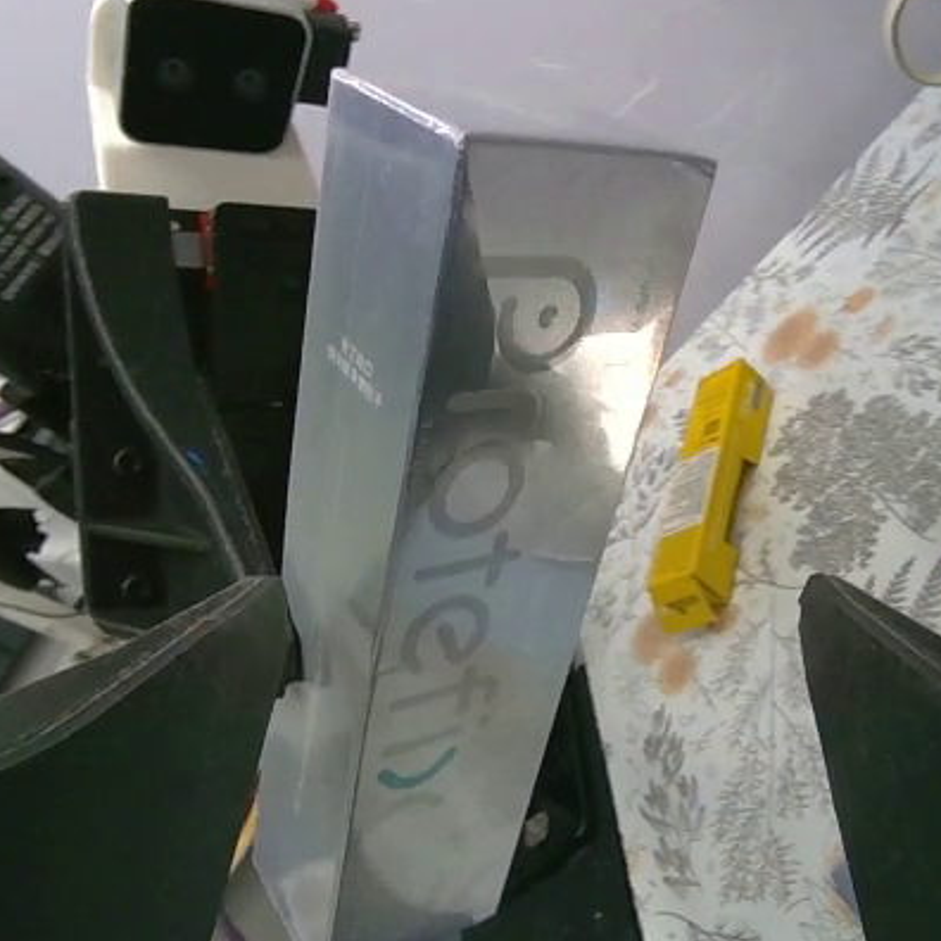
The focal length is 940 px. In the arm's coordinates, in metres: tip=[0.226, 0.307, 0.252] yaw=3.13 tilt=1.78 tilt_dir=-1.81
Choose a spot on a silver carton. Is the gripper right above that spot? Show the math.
Silver carton: pixel (497, 274)
Spot straight below the gripper: (541, 596)
Offset right in the picture ≈ 0.038 m (as if seen from straight overhead; perspective puts the point's pixel left of the landing spot)
Offset up in the picture ≈ -0.007 m (as if seen from straight overhead; perspective puts the point's pixel above the landing spot)
Picture right, in the arm's axes = (cos(yaw), sin(yaw)) = (cos(3.13), sin(3.13)) = (-1.000, 0.012)
Picture up, in the arm's axes = (-sin(yaw), cos(yaw)) = (-0.012, -1.000)
Move = offset right × picture right + offset up × picture up = 0.038 × (-1.000, 0.012) + (-0.007) × (-0.012, -1.000) = (-0.038, 0.007) m
Goal = tip + move = (0.226, 0.307) + (-0.038, 0.007) = (0.188, 0.314) m
Distance to move = √((-0.038)² + 0.007²) = 0.039 m
Lined up (within 0.02 m)? 0.039 ≥ 0.02, so no
